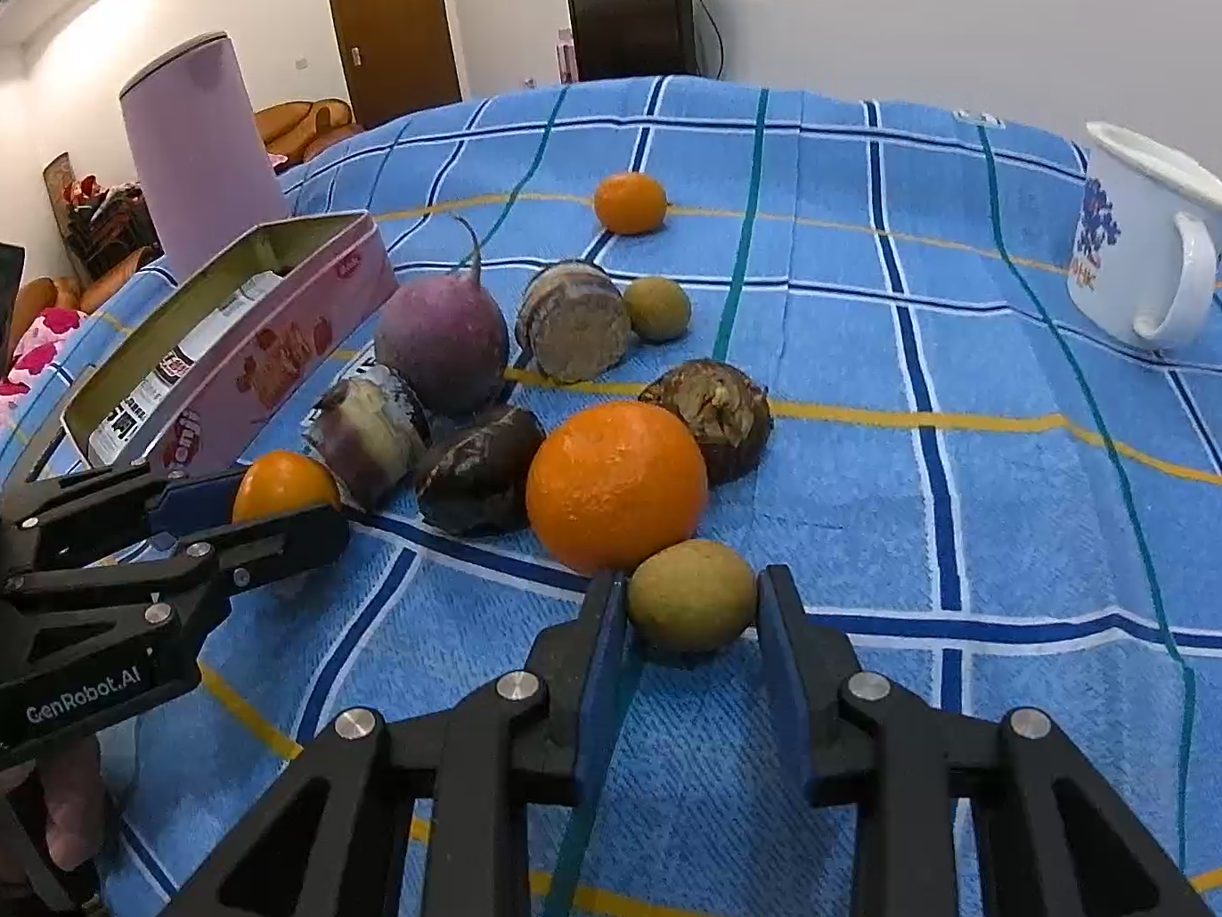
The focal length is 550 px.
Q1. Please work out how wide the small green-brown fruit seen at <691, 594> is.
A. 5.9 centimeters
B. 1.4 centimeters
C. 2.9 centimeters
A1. C. 2.9 centimeters

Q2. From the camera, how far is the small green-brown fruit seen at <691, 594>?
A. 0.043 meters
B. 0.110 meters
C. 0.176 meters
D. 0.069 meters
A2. B. 0.110 meters

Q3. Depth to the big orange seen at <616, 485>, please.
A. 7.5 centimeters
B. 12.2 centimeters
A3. B. 12.2 centimeters

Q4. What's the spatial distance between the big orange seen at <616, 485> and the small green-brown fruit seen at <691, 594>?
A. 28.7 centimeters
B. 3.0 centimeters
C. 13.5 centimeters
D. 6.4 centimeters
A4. B. 3.0 centimeters

